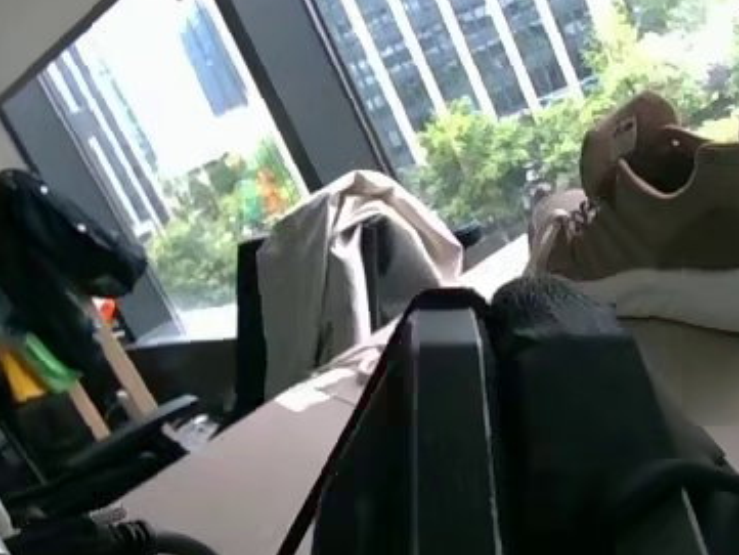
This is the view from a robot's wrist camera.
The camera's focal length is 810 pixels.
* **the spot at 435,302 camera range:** 87 millimeters
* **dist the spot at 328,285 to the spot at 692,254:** 584 millimeters
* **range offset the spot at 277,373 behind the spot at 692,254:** 609 millimeters
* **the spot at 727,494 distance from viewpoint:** 62 millimeters
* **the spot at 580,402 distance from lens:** 65 millimeters
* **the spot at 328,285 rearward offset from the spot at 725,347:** 534 millimeters
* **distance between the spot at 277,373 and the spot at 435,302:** 974 millimeters
